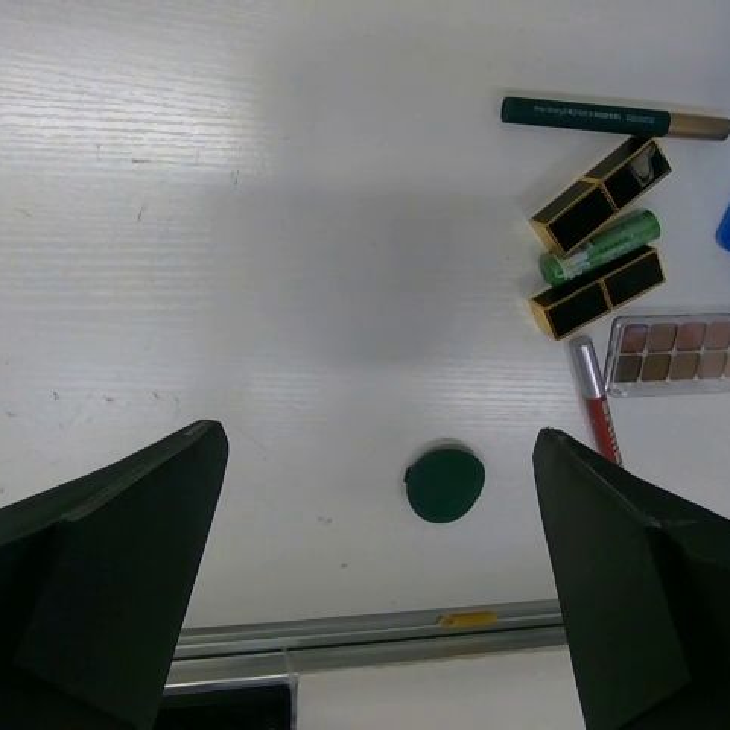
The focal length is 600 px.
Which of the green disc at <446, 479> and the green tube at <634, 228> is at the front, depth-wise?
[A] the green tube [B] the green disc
[A]
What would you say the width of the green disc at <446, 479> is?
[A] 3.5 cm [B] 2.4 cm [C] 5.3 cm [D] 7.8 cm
[C]
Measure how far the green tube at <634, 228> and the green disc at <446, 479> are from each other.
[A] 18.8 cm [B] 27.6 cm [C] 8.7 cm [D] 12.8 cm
[A]
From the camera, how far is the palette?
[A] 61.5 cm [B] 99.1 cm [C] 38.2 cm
[C]
